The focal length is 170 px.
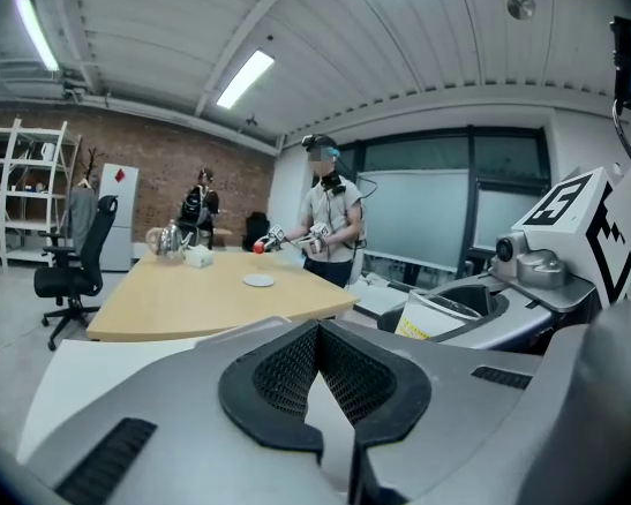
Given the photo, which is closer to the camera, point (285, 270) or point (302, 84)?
point (285, 270)

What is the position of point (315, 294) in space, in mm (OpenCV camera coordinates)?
(0, 196, 807)

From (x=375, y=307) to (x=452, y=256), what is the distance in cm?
114.4

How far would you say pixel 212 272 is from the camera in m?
0.826

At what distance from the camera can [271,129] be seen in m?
2.994

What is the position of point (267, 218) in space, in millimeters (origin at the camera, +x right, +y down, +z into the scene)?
(-1111, -771, 3862)

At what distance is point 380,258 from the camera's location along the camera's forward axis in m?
2.427

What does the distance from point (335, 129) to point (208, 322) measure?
2.941m

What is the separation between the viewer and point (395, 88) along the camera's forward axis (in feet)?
4.779

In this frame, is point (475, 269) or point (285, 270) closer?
point (285, 270)

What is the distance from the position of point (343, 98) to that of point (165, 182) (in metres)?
3.174

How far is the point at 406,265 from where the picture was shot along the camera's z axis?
7.138 feet

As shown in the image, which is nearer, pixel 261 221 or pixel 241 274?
pixel 241 274

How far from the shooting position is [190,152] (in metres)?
2.450

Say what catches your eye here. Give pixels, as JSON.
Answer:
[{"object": "cup", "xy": [448, 315]}]

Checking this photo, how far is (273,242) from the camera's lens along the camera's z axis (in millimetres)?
1116

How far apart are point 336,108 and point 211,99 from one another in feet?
6.664

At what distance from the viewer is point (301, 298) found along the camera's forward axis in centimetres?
74.8
